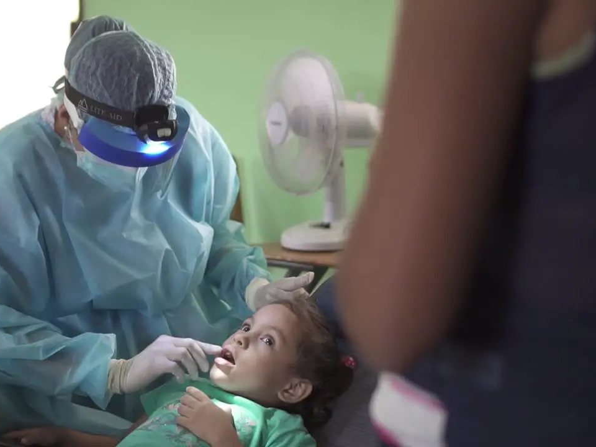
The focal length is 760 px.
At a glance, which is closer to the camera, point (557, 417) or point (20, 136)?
point (557, 417)

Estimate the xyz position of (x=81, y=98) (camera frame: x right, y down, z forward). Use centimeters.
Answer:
(-43, -25, 148)

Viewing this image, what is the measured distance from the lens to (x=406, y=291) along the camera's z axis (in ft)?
1.55

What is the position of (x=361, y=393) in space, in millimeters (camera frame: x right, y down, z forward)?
(126, 338, 1523)

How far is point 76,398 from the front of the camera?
1595 millimetres

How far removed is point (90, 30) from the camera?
1.63 meters

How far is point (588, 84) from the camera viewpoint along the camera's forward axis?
437 mm

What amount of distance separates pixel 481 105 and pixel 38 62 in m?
4.06

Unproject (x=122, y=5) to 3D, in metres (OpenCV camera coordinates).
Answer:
(-0.66, -0.82, 2.86)

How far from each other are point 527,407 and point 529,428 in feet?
0.04

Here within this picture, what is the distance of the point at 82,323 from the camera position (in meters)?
1.62

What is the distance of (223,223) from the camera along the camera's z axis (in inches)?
75.6

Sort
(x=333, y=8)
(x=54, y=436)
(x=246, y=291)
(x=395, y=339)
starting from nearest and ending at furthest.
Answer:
(x=395, y=339) < (x=54, y=436) < (x=246, y=291) < (x=333, y=8)

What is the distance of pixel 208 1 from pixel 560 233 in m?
2.22

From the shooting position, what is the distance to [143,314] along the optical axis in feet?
5.57

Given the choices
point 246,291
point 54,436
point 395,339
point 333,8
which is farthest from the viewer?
point 333,8

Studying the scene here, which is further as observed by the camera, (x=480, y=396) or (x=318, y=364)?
(x=318, y=364)

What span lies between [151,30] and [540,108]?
97.1 inches

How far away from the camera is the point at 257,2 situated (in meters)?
2.33

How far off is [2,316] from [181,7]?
59.9 inches

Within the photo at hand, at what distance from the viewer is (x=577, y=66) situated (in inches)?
17.2

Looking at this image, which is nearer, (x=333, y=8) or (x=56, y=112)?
(x=56, y=112)

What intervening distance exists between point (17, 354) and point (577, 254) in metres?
1.20
